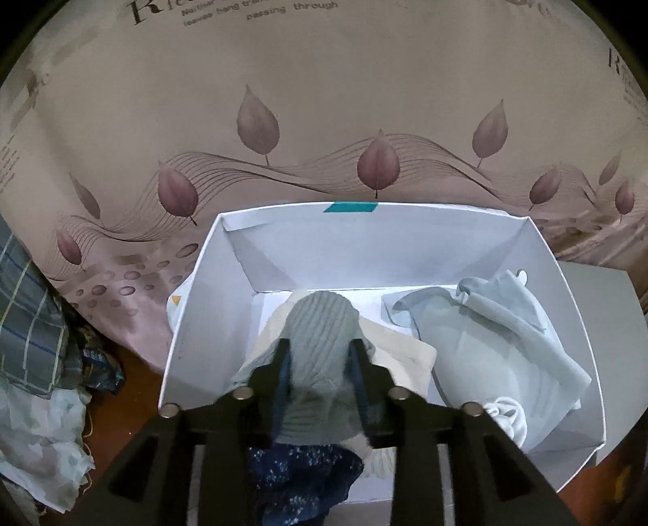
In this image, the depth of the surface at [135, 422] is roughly 55 cm.
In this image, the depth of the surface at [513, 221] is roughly 18 cm.
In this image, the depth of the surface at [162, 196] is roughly 29 cm.
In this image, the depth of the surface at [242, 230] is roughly 20 cm.
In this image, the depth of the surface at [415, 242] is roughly 20 cm.
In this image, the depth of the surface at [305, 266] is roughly 23 cm.
